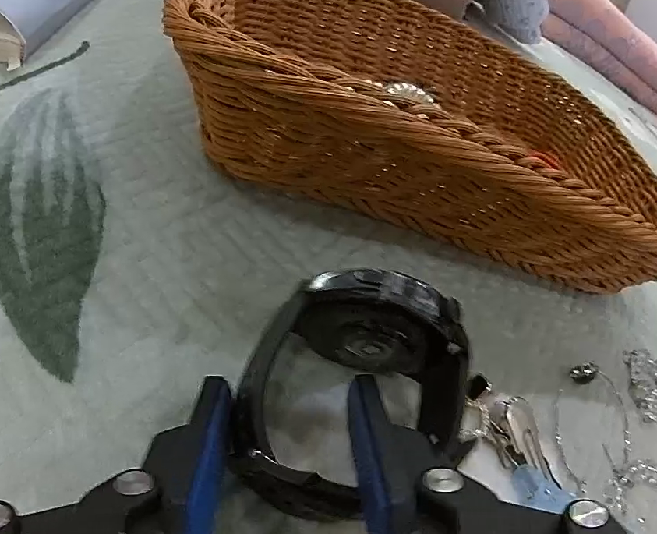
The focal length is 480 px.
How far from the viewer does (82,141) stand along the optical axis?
0.168 m

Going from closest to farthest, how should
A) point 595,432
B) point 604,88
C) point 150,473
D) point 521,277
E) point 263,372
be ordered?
point 150,473 → point 263,372 → point 595,432 → point 521,277 → point 604,88

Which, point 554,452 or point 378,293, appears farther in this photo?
point 554,452

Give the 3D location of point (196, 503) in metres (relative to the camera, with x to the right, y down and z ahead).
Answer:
(-0.022, 0.041, 0.073)

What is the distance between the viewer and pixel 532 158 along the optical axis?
0.155 meters

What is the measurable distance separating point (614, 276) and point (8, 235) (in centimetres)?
26.8

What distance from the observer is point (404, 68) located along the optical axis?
28.9cm

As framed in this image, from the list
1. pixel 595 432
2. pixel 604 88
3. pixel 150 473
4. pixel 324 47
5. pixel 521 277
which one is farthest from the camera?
pixel 604 88

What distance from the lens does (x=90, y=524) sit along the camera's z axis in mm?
62

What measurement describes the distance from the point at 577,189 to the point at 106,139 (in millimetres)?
185

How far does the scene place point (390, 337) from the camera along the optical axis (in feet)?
0.433

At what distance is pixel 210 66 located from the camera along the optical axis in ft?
0.409

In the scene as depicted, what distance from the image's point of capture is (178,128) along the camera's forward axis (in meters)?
0.197

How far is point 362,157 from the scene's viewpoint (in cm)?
16.3

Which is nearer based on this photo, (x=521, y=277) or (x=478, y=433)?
(x=478, y=433)

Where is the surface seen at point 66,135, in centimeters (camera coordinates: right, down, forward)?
(-10.4, -5.3, 16.7)

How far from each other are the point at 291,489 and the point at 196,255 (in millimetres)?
85

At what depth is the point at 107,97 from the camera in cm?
19.3

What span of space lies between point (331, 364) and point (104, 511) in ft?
0.305

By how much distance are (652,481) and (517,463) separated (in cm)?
9.5

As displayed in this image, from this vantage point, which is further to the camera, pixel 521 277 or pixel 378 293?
pixel 521 277

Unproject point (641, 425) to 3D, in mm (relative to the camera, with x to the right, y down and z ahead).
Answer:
(159, 78, 195)

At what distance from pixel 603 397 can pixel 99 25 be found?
1.109 feet
